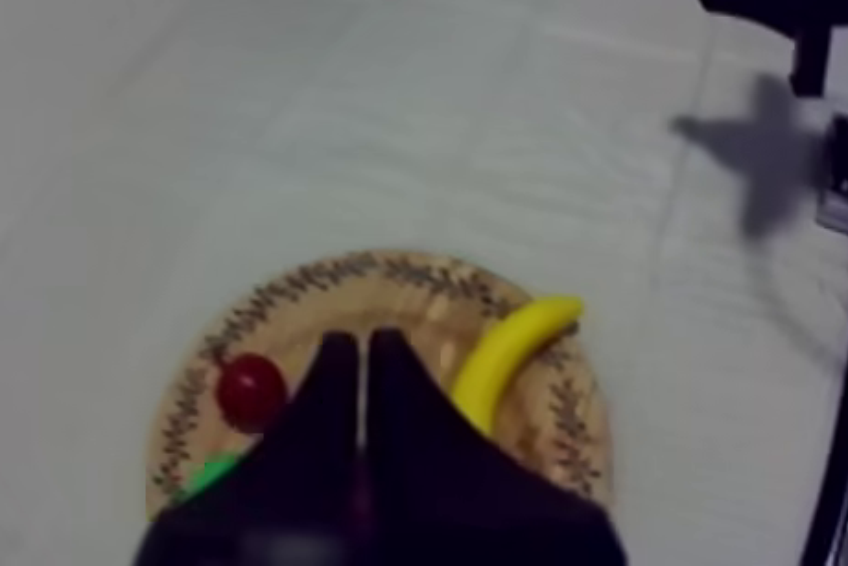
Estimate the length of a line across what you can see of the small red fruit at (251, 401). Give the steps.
True size ≈ 5.8 cm
Endpoints: (251, 353), (251, 434)
Size in pixels = 434 − 353 = 81 px
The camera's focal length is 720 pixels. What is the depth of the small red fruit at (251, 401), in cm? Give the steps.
Depth = focal length × true size / size in pixels = 720 × 5.8 / 81 = 51.6 cm
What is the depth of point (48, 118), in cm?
67.0
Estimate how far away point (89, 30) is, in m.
0.683
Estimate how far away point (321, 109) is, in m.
0.677
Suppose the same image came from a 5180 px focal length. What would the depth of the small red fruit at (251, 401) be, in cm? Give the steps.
Depth = focal length × true size / size in pixels = 5180 × 5.8 / 81 = 370.9 cm
